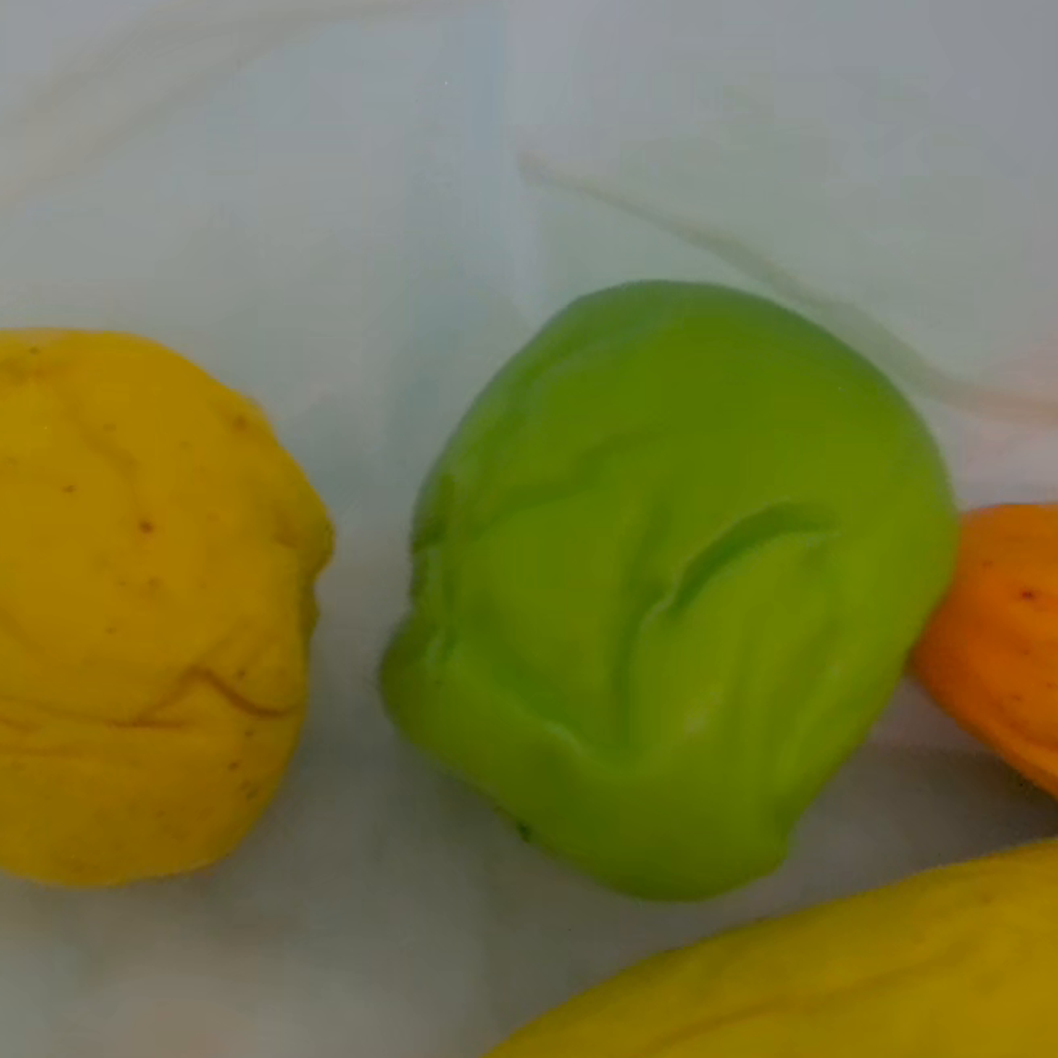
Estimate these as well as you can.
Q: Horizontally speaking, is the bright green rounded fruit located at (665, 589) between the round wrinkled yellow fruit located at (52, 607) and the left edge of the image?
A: no
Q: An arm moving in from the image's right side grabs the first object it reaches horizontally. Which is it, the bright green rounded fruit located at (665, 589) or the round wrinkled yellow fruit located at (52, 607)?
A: the bright green rounded fruit
